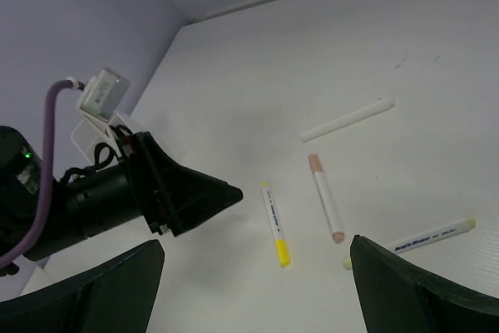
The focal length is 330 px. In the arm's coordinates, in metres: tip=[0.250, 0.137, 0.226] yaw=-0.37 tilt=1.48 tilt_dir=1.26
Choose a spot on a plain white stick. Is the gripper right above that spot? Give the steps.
Plain white stick: at (385, 104)
Where the gripper would land: (387, 328)
Gap right in the picture ≈ 0.055 m
Gap up in the picture ≈ 0.241 m
Picture right, in the arm's axes = (cos(yaw), sin(yaw)) = (cos(-0.37), sin(-0.37)) = (0.932, -0.362)
Picture up, in the arm's axes = (-sin(yaw), cos(yaw)) = (0.362, 0.932)
Move = gap right × picture right + gap up × picture up = 0.055 × (0.932, -0.362) + 0.241 × (0.362, 0.932) = (0.139, 0.205) m
New position = tip + move = (0.250, 0.137) + (0.139, 0.205) = (0.389, 0.342) m
Distance to move = √(0.139² + 0.205²) = 0.248 m
Lined up (within 0.02 m)? 0.248 ≥ 0.02, so no
